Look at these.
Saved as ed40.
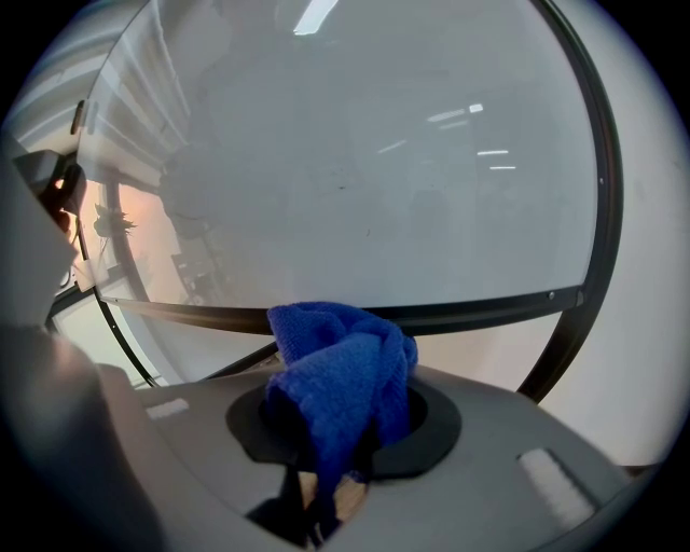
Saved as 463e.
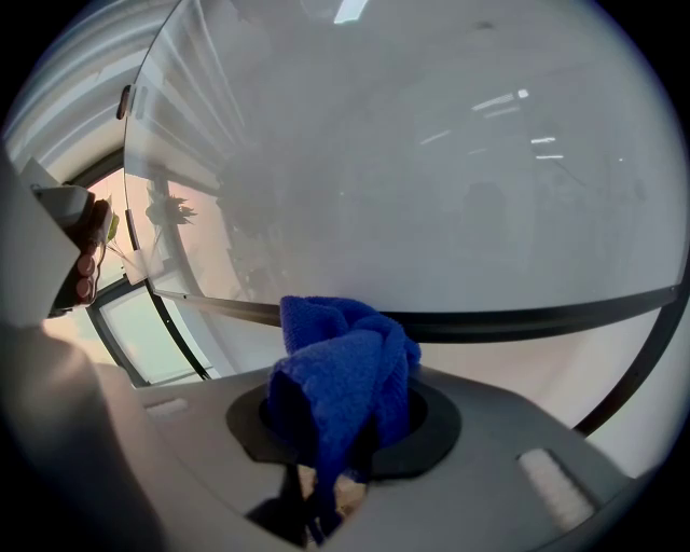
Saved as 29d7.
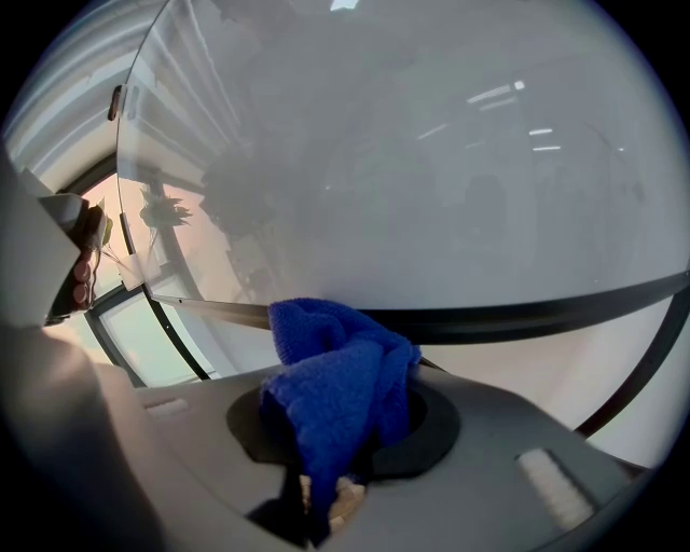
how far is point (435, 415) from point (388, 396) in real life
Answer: It's about 0.023 m.
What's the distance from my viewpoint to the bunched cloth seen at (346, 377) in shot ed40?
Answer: It's about 0.060 m away.
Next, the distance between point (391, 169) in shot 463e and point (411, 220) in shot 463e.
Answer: Roughly 0.026 m.
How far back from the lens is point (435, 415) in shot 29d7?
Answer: Around 0.047 m.
